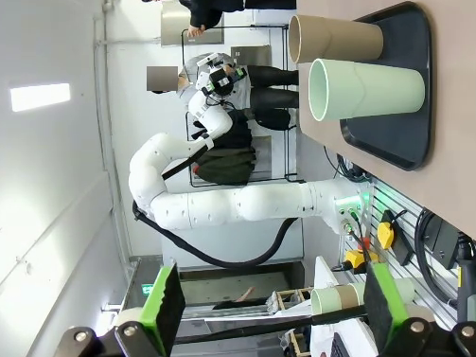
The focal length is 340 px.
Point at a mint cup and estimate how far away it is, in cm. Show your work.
Position in the image: (345, 89)
Edge pixels: (366, 63), (366, 116)
Span in pixels = 116 - 63 = 53 px
Actual span ≈ 7.3 cm
Depth = focal length × actual span / span in pixels = 340 × 7.3 / 53 = 46.8 cm
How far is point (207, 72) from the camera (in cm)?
110.8
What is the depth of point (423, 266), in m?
0.704
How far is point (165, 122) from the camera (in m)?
4.594
